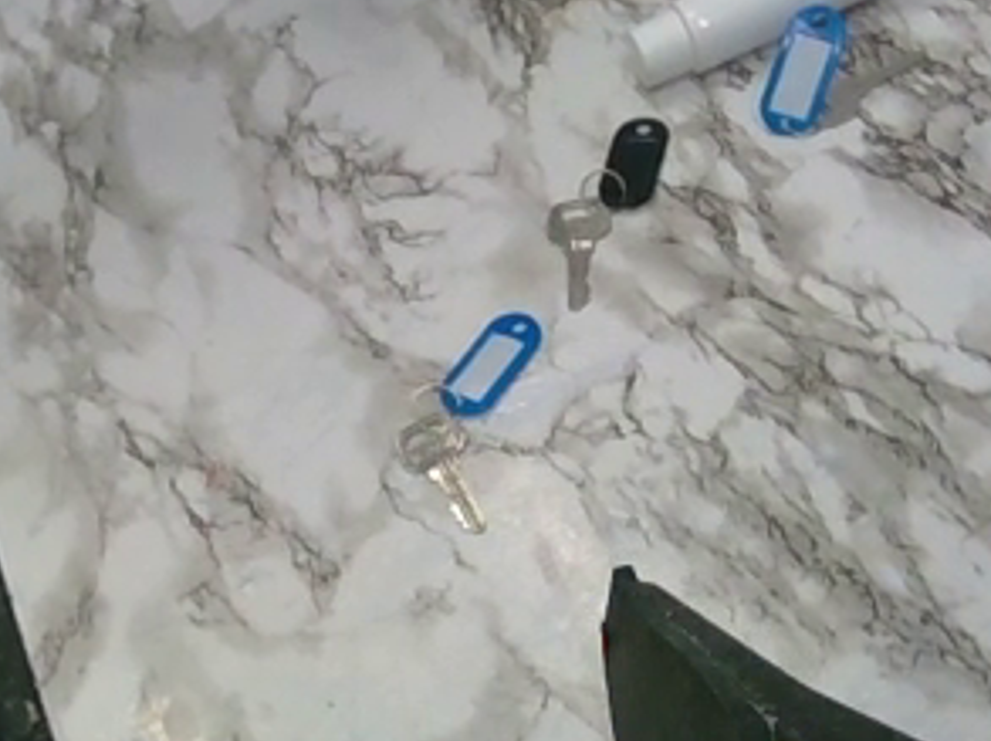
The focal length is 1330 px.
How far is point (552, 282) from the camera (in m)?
0.509
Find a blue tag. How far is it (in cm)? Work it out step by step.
Pixel: (816, 42)
Opposite edges: (780, 135), (827, 8)
Size in the image = √((827 - 780)² + (135 - 8)²) = 135 px
Real size ≈ 4.9 cm
Depth = focal length · real size / size in the image = 1330 · 4.9 / 135 = 48.3 cm
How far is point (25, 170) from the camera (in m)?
0.644
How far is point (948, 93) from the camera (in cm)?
49.9
